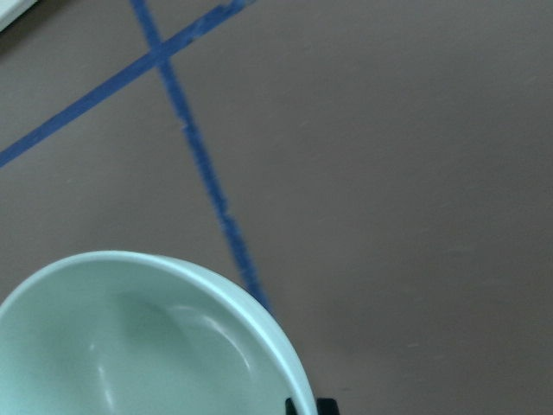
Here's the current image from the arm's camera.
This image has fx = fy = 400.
Estimate depth: the surface at (192, 308).
About 7.3 in.
Estimate depth: the surface at (517, 174).
About 6.9 in.
Estimate depth: the surface at (311, 204).
About 8.2 in.
Estimate depth: the surface at (372, 290).
About 7.9 in.
Estimate depth: the surface at (528, 317).
About 7.0 in.
Estimate depth: the surface at (54, 17).
About 10.5 in.
If I'm looking through this camera, how far away is the surface at (168, 352)?
About 7.4 in.
